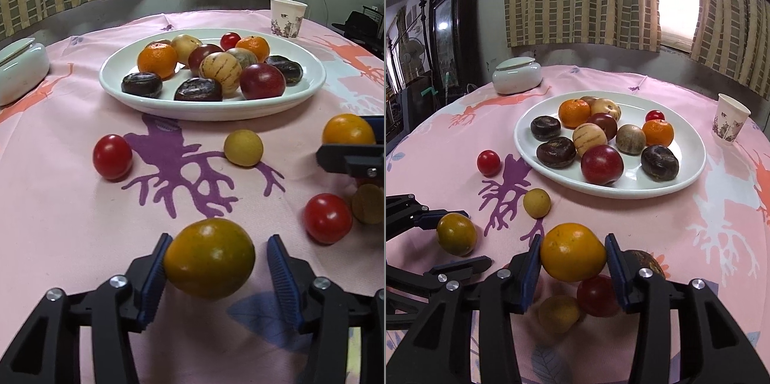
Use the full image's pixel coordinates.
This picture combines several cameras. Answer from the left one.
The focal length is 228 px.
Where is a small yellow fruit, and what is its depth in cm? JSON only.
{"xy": [243, 148], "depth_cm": 14.8}
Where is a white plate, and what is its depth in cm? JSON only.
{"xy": [212, 110], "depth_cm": 15.5}
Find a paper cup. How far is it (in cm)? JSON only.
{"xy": [287, 16], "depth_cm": 32.0}
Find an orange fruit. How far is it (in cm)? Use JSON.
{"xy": [348, 130], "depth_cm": 11.7}
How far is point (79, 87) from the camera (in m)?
0.238
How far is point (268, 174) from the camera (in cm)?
15.7
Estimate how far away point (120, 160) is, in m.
0.141
